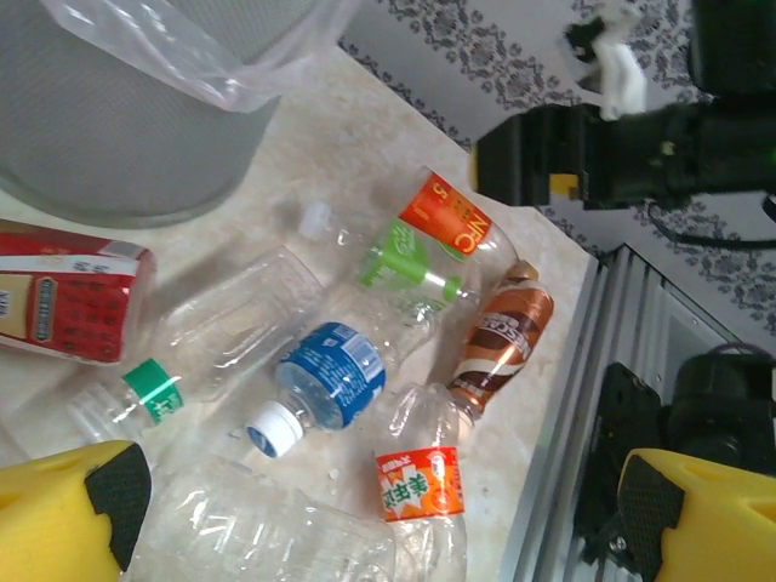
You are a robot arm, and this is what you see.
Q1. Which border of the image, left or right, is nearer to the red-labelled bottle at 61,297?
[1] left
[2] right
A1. [1] left

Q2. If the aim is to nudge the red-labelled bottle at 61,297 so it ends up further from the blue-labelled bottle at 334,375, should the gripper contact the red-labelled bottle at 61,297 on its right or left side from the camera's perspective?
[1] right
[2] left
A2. [1] right

